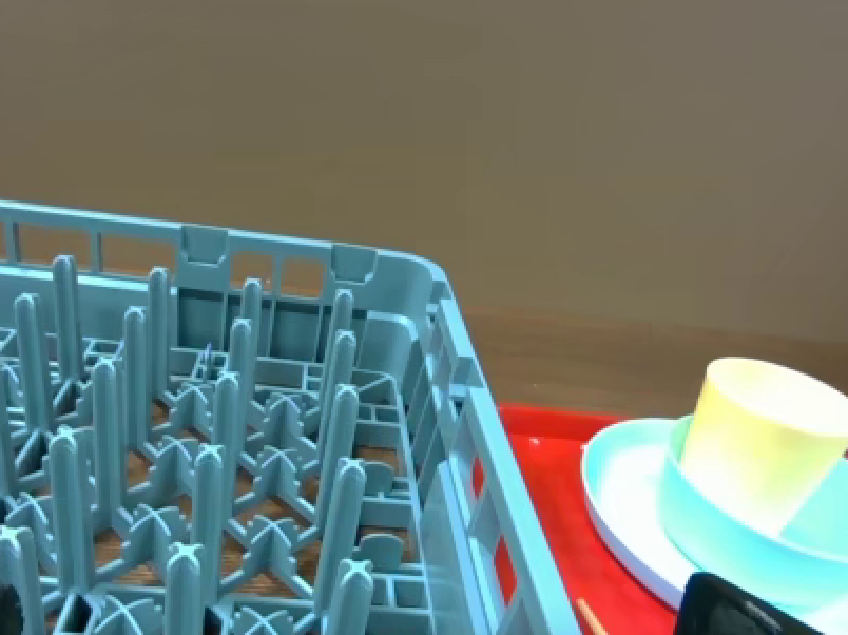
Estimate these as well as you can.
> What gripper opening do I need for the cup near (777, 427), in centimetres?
7.0 centimetres
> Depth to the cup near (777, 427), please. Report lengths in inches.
13.0 inches
